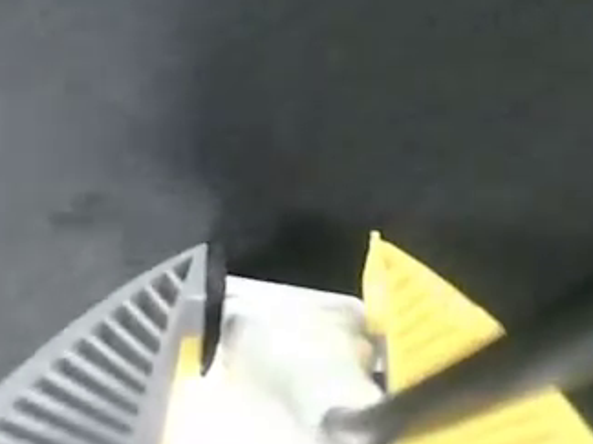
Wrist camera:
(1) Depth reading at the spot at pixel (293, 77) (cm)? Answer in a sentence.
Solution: Its depth is about 10.8 centimetres.
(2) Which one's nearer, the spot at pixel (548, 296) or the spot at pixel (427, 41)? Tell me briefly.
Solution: The spot at pixel (427, 41), by the look of it.
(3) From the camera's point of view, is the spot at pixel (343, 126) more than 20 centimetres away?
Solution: no
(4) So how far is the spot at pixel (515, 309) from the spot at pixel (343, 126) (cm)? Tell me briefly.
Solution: Around 4.0 centimetres.
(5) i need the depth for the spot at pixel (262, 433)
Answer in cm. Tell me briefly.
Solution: Around 12.3 centimetres.
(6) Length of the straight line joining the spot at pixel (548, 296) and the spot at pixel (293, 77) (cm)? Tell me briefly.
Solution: About 5.2 centimetres.
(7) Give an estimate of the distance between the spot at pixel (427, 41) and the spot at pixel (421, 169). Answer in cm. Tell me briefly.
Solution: Around 1.9 centimetres, point to point.
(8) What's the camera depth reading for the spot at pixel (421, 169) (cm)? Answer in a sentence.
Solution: That's 11.5 centimetres.
